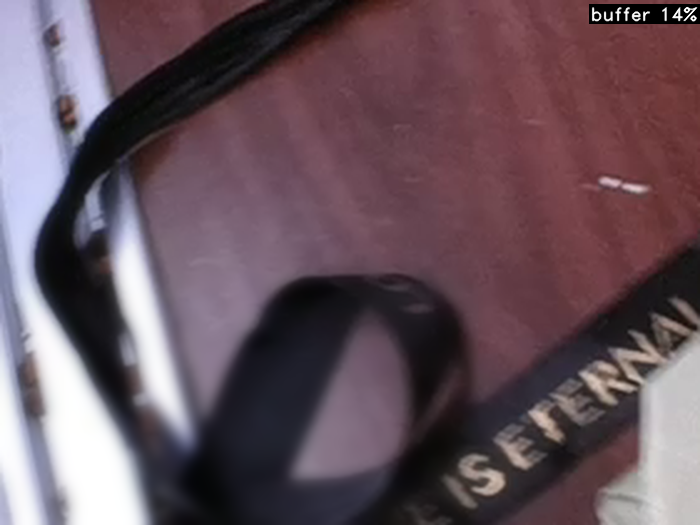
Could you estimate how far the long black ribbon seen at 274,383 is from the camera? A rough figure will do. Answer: ~8 inches
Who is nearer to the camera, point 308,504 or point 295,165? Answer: Point 308,504
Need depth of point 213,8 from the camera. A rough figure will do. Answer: ~10 inches
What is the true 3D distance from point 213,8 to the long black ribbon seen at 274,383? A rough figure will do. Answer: ~5 inches
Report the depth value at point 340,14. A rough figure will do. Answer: ~10 inches
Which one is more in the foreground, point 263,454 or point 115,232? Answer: Point 263,454
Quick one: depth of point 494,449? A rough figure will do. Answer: ~8 inches
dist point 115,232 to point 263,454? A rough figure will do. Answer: ~3 inches
